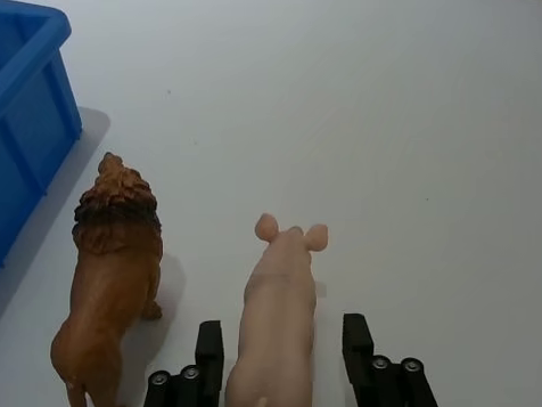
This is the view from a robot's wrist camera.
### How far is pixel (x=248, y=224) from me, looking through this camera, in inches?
Roughly 9.8 inches.

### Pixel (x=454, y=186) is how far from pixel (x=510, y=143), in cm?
My estimate is 6.7 centimetres.

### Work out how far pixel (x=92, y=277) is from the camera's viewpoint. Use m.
Depth: 0.161 metres.

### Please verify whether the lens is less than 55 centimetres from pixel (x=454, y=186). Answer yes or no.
Yes

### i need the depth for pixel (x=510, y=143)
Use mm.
Depth: 310 millimetres.

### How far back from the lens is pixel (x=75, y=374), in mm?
The depth is 147 millimetres.

